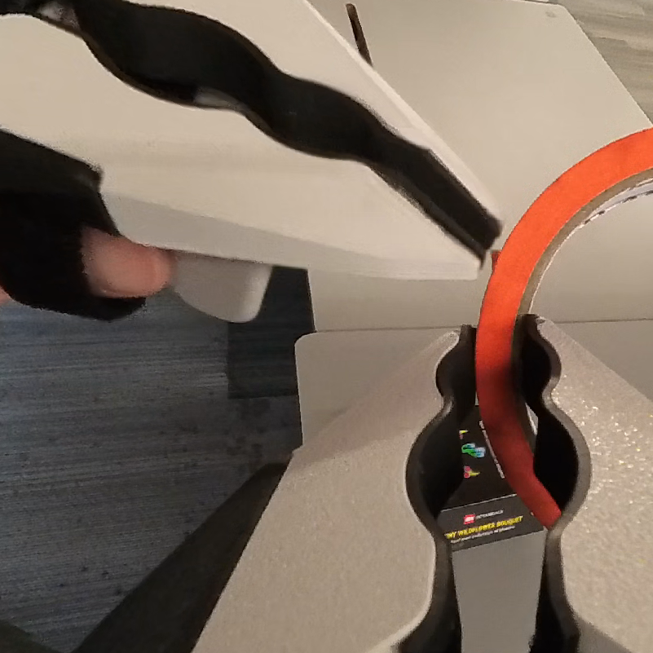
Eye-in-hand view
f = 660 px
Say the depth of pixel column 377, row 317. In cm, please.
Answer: About 88.9 centimetres.
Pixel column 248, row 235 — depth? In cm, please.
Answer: About 12.4 centimetres.
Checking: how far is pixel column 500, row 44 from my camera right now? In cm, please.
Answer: About 154.9 centimetres.
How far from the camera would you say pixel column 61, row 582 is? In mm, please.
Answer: About 1396 millimetres.
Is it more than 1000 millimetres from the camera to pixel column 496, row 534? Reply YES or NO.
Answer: NO.
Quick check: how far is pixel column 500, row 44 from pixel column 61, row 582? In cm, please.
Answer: About 146.8 centimetres.
